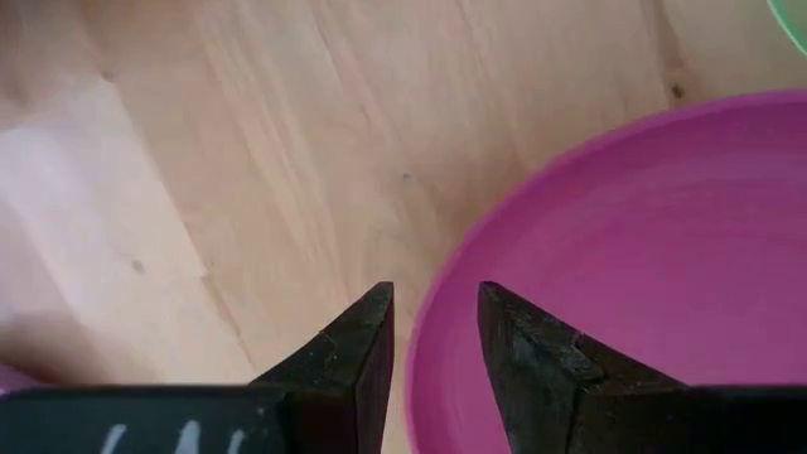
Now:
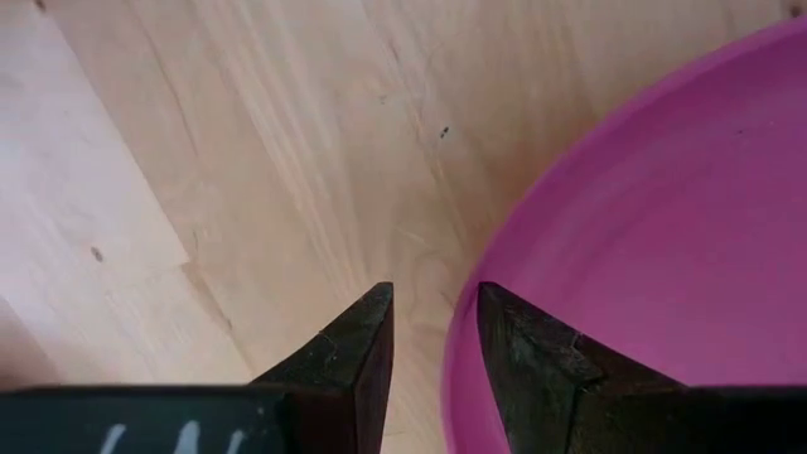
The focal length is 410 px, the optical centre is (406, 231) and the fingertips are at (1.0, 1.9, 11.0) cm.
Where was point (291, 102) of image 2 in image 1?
[288, 153]
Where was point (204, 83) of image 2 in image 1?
[223, 138]
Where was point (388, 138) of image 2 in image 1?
[362, 180]
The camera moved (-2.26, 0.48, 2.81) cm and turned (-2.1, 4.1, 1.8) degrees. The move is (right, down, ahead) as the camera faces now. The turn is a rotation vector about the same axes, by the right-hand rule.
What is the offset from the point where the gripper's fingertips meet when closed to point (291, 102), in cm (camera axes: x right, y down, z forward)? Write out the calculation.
In image 1: (288, 153)
Lens distortion: small
Corrected for the turn = (288, 153) rotated by (2.1, -4.1, -1.8) degrees = (252, 140)
Disparity in x = 252 − 291 = -39 px
Pixels from centre = 252 − 406 = -154 px
Depth = (focal length × move right − pixels from centre × move ahead) ÷ disparity = (410 × (-2.26) − (-154) × 2.81) ÷ (-39) = (-926.6 − (-432.74)) ÷ (-39) = -493.86 ÷ (-39) = 12.7 cm
Right of the camera = (x − centre x) × depth ÷ focal length = (291 − 406) × 12.7 ÷ 410 = -3.6 cm
Down from the camera = (y − centre y) × depth ÷ focal length = (102 − 231) × 12.7 ÷ 410 = -4.0 cm
From the fingertips = (right, down, depth) − fingertips = (-3.6, -4.0, 12.7) − (1.0, 1.9, 11.0) = (-4.6, -5.9, 1.7) cm
Between the fingers? no
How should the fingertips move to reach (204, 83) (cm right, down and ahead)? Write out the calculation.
In image 1: (223, 138)
Lens distortion: small
Corrected for the turn = (223, 138) rotated by (2.1, -4.1, -1.8) degrees = (181, 125)
Disparity in y = 125 − 83 = 42 px
Pixels from centre = 125 − 231 = -106 px
Depth = (focal length × move down − pixels from centre × move ahead) ÷ disparity = (410 × 0.48 − (-106) × 2.81) ÷ 42 = (196.8 − (-297.86)) ÷ 42 = 494.66 ÷ 42 = 11.8 cm
Right of the camera = (x − centre x) × depth ÷ focal length = (204 − 406) × 11.8 ÷ 410 = -5.8 cm
Down from the camera = (y − centre y) × depth ÷ focal length = (83 − 231) × 11.8 ÷ 410 = -4.3 cm
From the fingertips = (right, down, depth) − fingertips = (-5.8, -4.3, 11.8) − (1.0, 1.9, 11.0) = (-6.8, -6.2, 0.8) cm
Between the fingers? no
